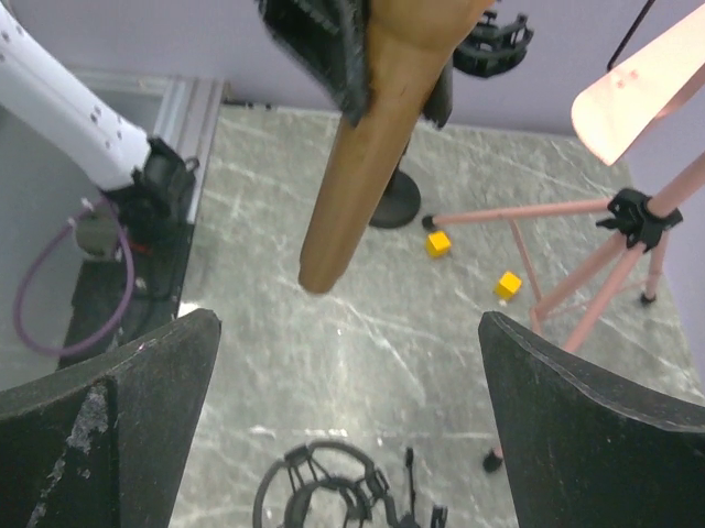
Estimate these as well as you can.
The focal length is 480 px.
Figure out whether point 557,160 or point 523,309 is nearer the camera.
Point 523,309
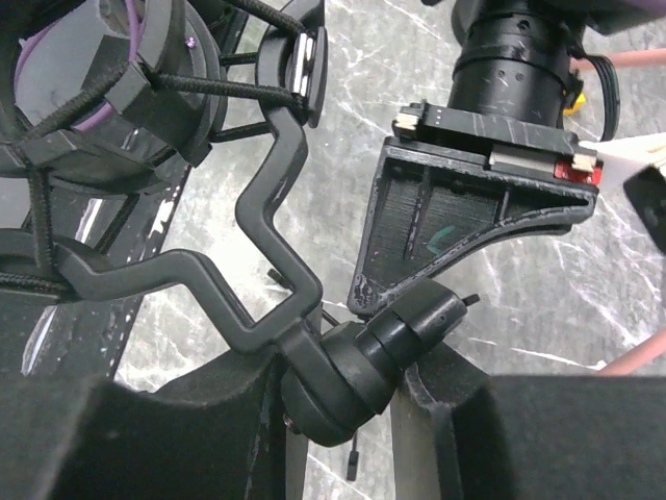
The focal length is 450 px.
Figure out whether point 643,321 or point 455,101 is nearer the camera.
Point 455,101
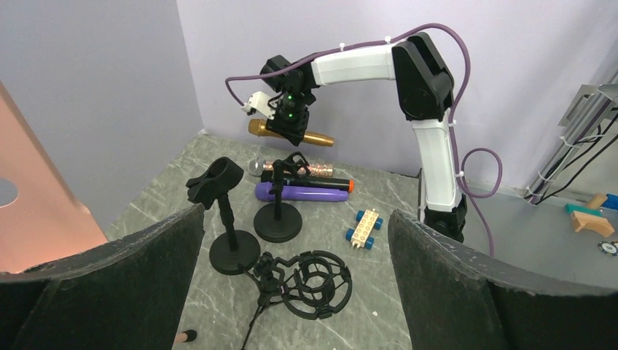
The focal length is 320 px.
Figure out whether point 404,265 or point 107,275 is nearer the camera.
Point 107,275
